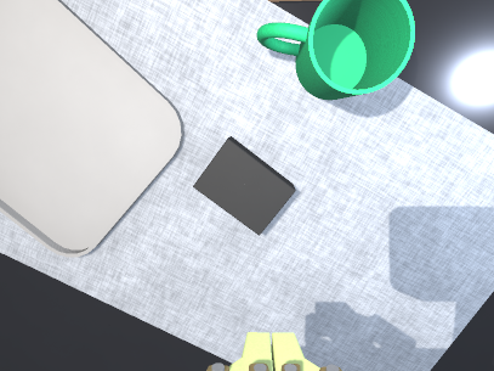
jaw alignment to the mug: 8.3 centimetres to the right; 17.0 centimetres up.
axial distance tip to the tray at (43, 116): 23.8 centimetres.
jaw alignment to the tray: 21.9 centimetres to the left; 10.2 centimetres up.
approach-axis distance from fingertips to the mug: 22.4 centimetres.
